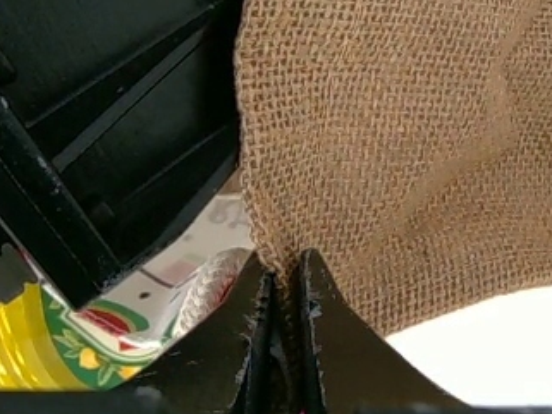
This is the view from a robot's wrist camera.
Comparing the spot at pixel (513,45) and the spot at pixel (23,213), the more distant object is the spot at pixel (513,45).
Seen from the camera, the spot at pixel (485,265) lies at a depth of 17.1 centimetres.
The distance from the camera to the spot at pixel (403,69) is 13.4 centimetres.
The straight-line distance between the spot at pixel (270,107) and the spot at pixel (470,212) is 7.6 centimetres.
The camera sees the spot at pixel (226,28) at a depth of 12.3 centimetres.
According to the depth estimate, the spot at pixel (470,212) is 17.3 centimetres from the camera.
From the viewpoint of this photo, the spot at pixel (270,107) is 12.1 centimetres away.
